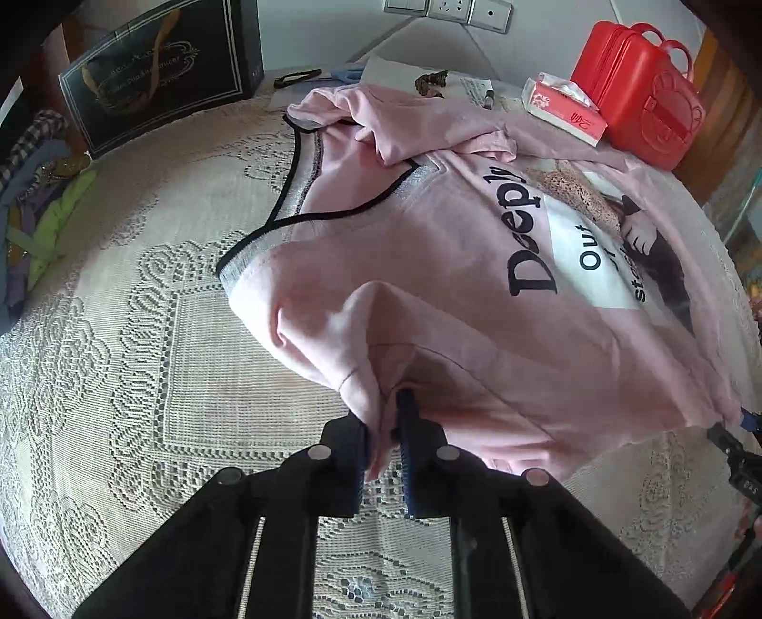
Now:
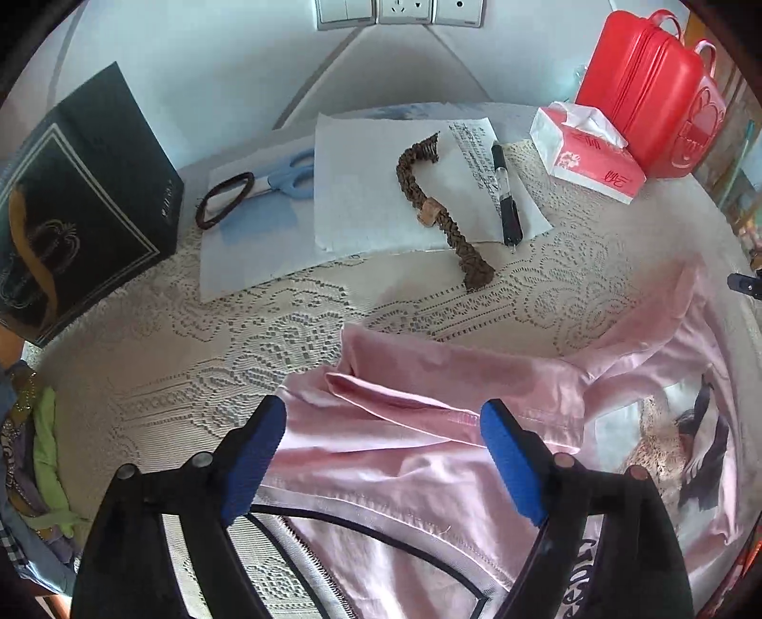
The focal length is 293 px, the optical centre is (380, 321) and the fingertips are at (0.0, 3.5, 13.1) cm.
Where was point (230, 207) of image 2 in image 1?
[302, 79]
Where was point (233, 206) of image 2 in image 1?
[304, 79]
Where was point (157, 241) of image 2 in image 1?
[244, 85]
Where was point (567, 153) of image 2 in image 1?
[538, 95]
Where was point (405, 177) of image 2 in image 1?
[419, 86]
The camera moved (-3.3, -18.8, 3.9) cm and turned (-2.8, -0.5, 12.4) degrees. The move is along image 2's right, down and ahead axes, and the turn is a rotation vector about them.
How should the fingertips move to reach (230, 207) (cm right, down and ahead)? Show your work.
In image 1: (302, 79)
Lens distortion: too large to triangulate
Estimated depth: about 20.8 cm
Right of the camera: about -12.5 cm
Down from the camera: about -9.5 cm
Offset = (right, down, depth) - fingertips = (-12.5, -9.5, 20.8) - (0.0, 3.5, 13.1) = (-12.5, -13.0, 7.7) cm
Would closing now pinch that exact spot? no
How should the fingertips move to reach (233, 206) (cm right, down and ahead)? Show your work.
In image 1: (304, 79)
Lens distortion: too large to triangulate
Estimated depth: about 21.0 cm
Right of the camera: about -12.3 cm
Down from the camera: about -9.6 cm
Offset = (right, down, depth) - fingertips = (-12.3, -9.6, 21.0) - (0.0, 3.5, 13.1) = (-12.3, -13.1, 7.9) cm
Would closing now pinch that exact spot? no
